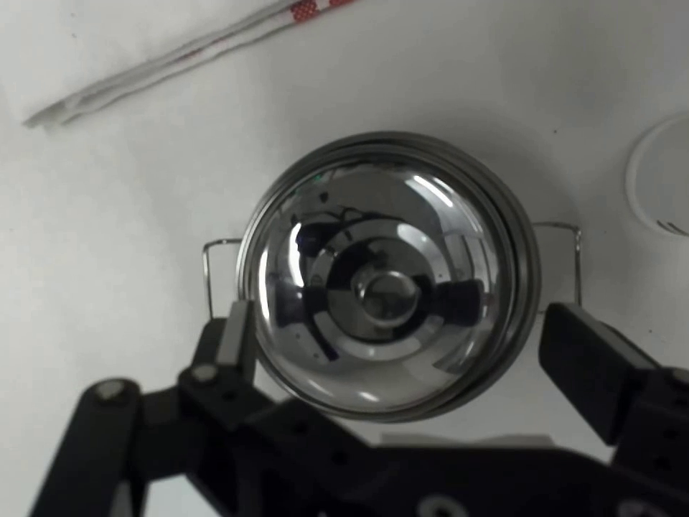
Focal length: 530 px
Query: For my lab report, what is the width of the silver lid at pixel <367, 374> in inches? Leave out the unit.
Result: 3.8
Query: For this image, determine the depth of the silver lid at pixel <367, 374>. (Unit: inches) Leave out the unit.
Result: 7.0
